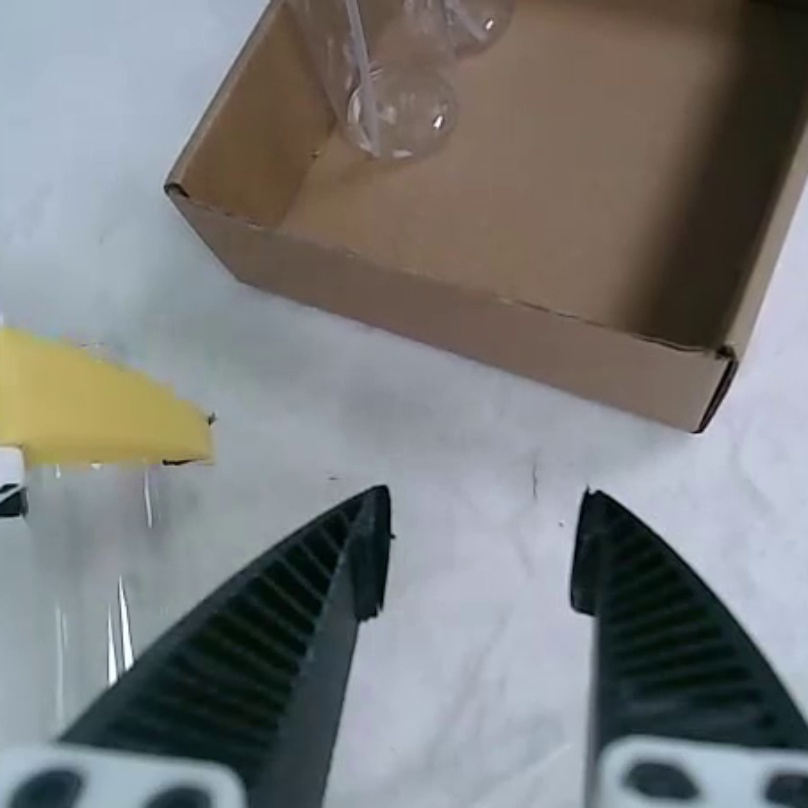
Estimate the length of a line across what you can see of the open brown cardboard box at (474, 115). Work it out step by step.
Physical span ~ 15.8 cm
Opposite edges: (248, 39), (789, 221)
Span in pixels = sqrt((789 - 248)**2 + (221 - 39)**2) = 571 px
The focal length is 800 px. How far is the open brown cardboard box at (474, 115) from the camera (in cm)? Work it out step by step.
Depth = focal length * physical span / span in pixels = 800 * 15.8 / 571 = 22.1 cm
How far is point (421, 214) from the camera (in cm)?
27.2
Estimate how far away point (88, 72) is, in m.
0.320
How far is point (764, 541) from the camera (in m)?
0.216
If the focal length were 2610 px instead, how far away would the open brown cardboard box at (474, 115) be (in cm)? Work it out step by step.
Depth = focal length * physical span / span in pixels = 2610 * 15.8 / 571 = 72.2 cm
